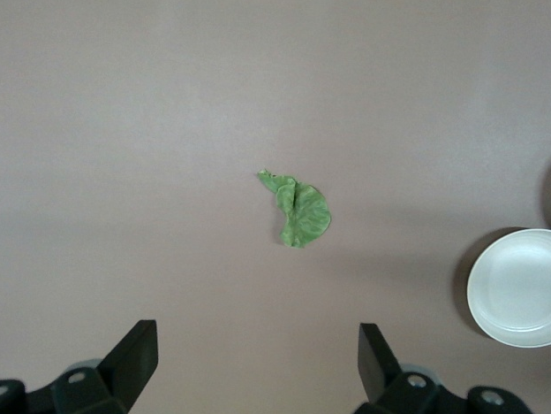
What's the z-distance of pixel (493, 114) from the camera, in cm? approx. 53.5 cm
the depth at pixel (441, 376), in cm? approx. 59.5 cm
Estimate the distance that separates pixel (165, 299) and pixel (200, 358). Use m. approx. 0.128 m
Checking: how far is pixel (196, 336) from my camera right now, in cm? approx. 62.5 cm
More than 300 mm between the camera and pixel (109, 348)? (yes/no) yes
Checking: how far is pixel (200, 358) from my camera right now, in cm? approx. 62.9 cm
